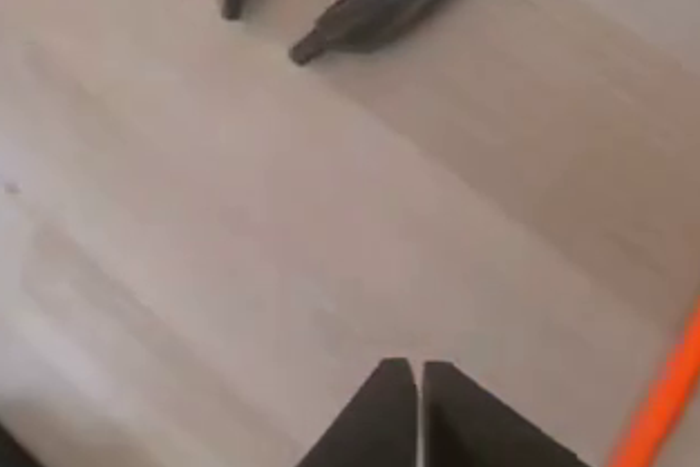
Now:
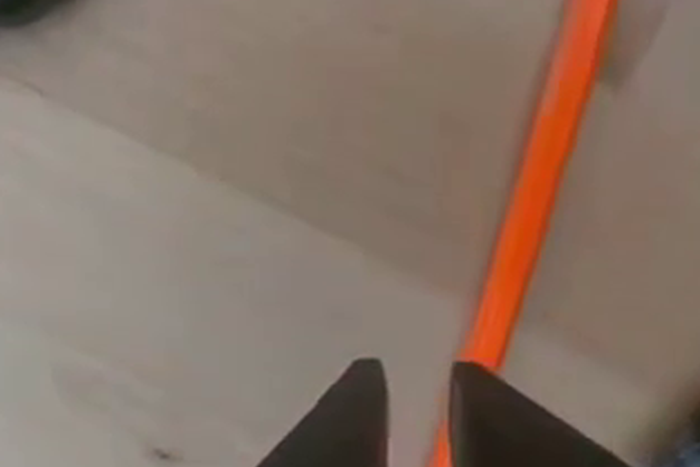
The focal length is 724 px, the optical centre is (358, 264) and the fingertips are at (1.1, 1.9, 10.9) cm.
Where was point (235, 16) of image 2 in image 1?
[525, 71]
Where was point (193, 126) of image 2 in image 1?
[475, 154]
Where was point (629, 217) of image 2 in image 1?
out of view
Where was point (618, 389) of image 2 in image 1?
out of view
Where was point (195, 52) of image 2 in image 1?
[487, 94]
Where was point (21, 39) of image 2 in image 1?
[360, 65]
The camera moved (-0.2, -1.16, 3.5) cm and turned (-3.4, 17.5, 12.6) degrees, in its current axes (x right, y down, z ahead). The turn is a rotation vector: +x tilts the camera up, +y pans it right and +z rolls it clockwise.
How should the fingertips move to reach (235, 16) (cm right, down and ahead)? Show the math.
Same point in image 1: (525, 71)
Lens distortion: small, but the parallax is too slight for a reliable depth
Estimated depth ≈ 13.1 cm
Right of the camera = (x - centre x) · depth / focal length = (235 - 358) · 13.1 / 724 = -2.2 cm
Down from the camera = (y - centre y) · depth / focal length = (16 - 264) · 13.1 / 724 = -4.5 cm
From the fingertips = (right, down, depth) - fingertips = (-2.2, -4.5, 13.1) - (1.1, 1.9, 10.9) = (-3.3, -6.4, 2.2) cm
Between the fingers? no
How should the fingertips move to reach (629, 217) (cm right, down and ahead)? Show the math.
Same point in image 1: out of view, so can't triangulate
Estimated depth ≈ 14.2 cm
Right of the camera = (x - centre x) · depth / focal length = (629 - 358) · 14.2 / 724 = 5.3 cm
Down from the camera = (y - centre y) · depth / focal length = (217 - 264) · 14.2 / 724 = -0.9 cm
From the fingertips = (right, down, depth) - fingertips = (5.3, -0.9, 14.2) - (1.1, 1.9, 10.9) = (4.2, -2.8, 3.3) cm
Between the fingers? no
